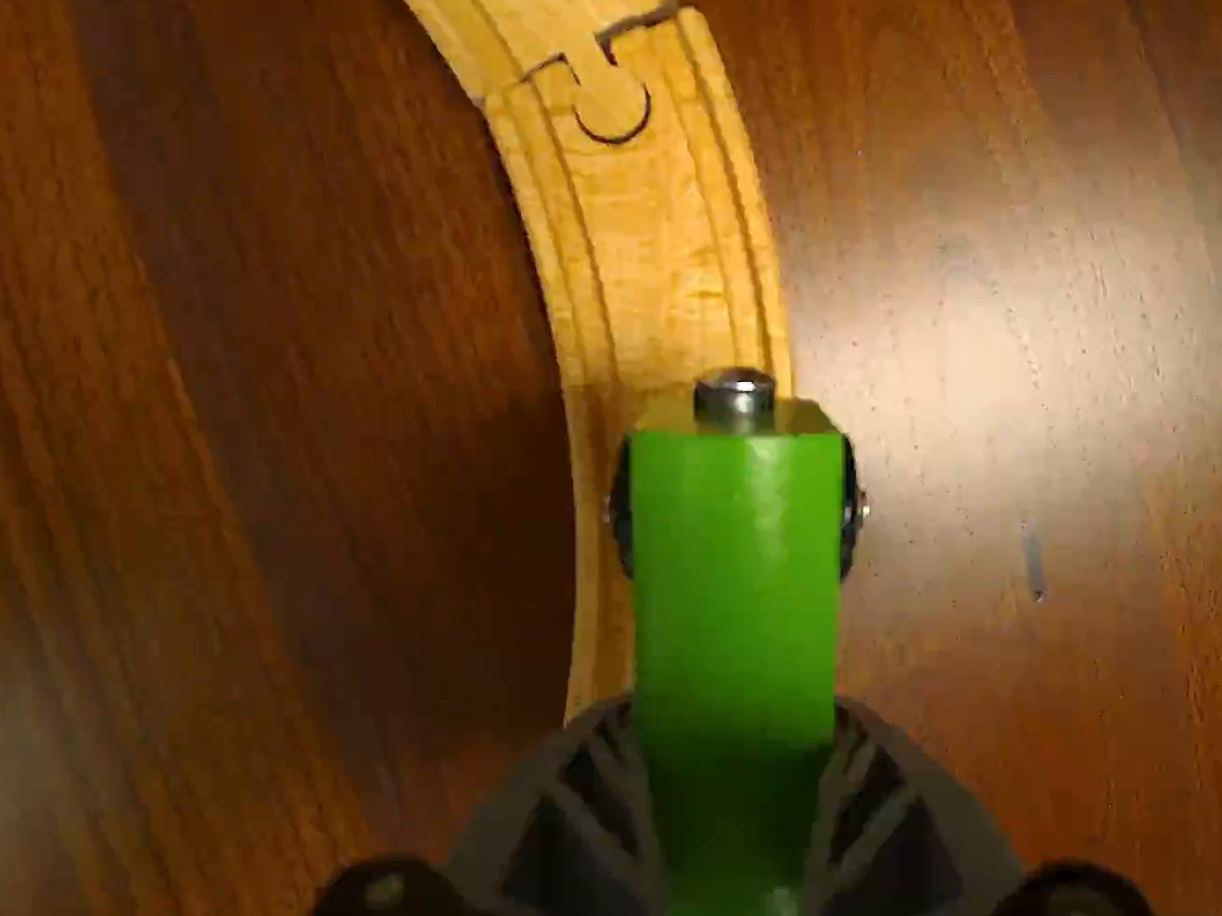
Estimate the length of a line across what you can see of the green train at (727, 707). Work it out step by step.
True size ≈ 2.3 cm
Edge pixels: (635, 716), (835, 698)
Size in the image = √((835 - 635)² + (716 - 698)²) = 201 px
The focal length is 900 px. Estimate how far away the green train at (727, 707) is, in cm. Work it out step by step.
Depth = focal length × true size / size in the image = 900 × 2.3 / 201 = 10.3 cm
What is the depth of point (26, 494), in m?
0.16
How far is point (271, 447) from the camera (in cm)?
16.1
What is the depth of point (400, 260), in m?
0.16
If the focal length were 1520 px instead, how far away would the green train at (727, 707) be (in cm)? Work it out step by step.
Depth = focal length × true size / size in the image = 1520 × 2.3 / 201 = 17.4 cm
